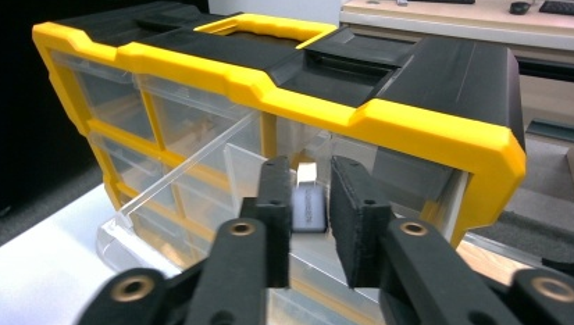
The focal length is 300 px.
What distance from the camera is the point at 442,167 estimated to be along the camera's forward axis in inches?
5.80

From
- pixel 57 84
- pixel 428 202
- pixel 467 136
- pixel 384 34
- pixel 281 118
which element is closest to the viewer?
pixel 467 136

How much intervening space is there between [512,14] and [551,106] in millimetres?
367

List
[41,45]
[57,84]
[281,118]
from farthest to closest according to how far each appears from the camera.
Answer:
1. [57,84]
2. [41,45]
3. [281,118]

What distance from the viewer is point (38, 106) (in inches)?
45.51

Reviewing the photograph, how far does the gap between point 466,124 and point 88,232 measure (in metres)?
0.542

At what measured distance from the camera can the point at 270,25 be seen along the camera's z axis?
292 mm

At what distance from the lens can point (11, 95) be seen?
1.075 m

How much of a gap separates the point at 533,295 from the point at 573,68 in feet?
3.385

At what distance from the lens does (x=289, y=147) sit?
0.669ft

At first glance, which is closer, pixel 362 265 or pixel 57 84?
pixel 362 265

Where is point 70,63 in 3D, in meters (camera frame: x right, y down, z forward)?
(-0.198, -0.091, 0.273)

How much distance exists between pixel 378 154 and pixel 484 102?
0.056 metres

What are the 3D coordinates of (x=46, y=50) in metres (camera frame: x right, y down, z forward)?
(-0.228, -0.106, 0.282)

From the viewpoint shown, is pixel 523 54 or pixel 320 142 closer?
pixel 320 142

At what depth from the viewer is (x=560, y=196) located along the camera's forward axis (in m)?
1.402

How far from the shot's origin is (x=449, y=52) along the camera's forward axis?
0.213 meters

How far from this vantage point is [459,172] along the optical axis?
0.464 feet

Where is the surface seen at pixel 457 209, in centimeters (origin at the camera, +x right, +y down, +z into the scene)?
(7.5, 2.0, 13.2)

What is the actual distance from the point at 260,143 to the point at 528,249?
1412mm

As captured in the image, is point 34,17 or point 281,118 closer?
point 281,118

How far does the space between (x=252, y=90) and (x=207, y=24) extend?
0.500 ft

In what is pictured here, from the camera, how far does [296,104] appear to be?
0.549 ft
